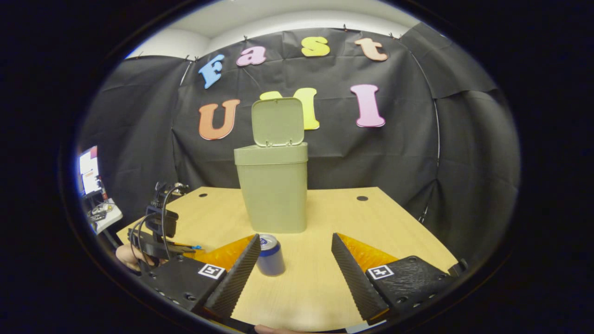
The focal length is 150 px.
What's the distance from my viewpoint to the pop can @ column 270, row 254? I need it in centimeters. 22.8 cm
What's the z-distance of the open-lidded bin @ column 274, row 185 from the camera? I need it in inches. 15.4 in
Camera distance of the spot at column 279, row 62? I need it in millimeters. 724 mm
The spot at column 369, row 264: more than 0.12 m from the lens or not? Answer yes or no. No
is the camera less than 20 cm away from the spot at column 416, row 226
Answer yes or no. No
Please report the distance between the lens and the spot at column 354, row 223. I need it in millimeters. 457 mm
